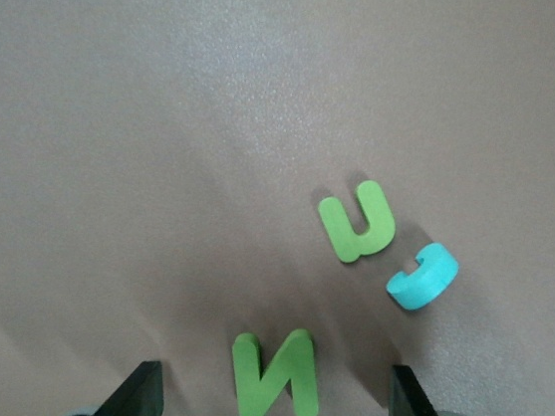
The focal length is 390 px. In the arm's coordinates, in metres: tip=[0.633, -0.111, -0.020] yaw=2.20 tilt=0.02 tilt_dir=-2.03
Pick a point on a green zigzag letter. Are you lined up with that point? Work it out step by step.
Green zigzag letter: pixel (259, 389)
Spot straight below the gripper: (276, 382)
Offset right in the picture ≈ -0.004 m
Offset up in the picture ≈ 0.008 m
Picture right, in the arm's axes = (cos(yaw), sin(yaw)) = (cos(2.20), sin(2.20)) = (-0.589, 0.808)
Picture up, in the arm's axes = (-sin(yaw), cos(yaw)) = (-0.808, -0.589)
Move = offset right * picture right + offset up * picture up = -0.004 * (-0.589, 0.808) + 0.008 * (-0.808, -0.589) = (-0.004, -0.008) m
New position = tip + move = (0.633, -0.111) + (-0.004, -0.008) = (0.629, -0.119) m
Distance to move = sqrt((-0.004)^2 + (-0.008)^2) = 0.009 m
Lined up (within 0.02 m)? 0.009 < 0.02, so yes
